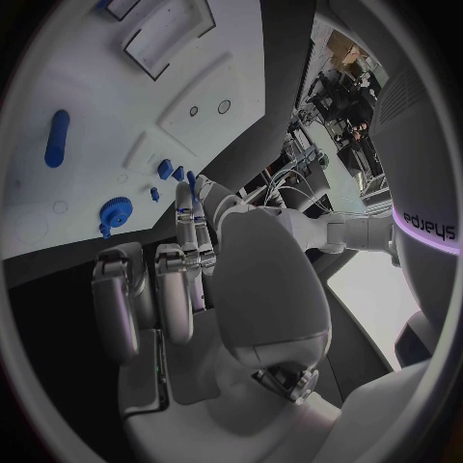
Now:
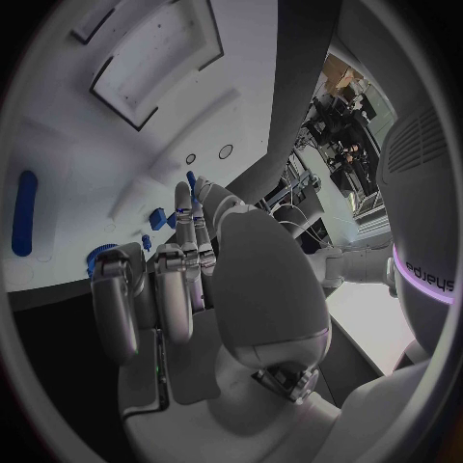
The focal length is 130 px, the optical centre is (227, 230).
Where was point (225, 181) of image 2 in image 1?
[226, 141]
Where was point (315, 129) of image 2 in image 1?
[322, 105]
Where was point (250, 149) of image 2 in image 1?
[248, 109]
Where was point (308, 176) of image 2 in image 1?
[313, 150]
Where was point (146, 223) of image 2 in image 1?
[154, 174]
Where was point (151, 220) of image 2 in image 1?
[160, 170]
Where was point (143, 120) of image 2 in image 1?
[158, 73]
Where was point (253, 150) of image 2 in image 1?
[250, 110]
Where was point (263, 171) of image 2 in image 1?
[264, 134]
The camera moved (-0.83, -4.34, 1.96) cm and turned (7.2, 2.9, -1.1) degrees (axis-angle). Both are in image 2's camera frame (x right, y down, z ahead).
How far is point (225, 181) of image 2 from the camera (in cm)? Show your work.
Same point in image 1: (226, 141)
Lens distortion: too large to triangulate
Depth by eye ≈ 24.8 cm
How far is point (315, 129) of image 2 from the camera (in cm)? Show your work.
Same point in image 1: (322, 105)
Lens distortion: too large to triangulate
Depth by eye ≈ 188.5 cm
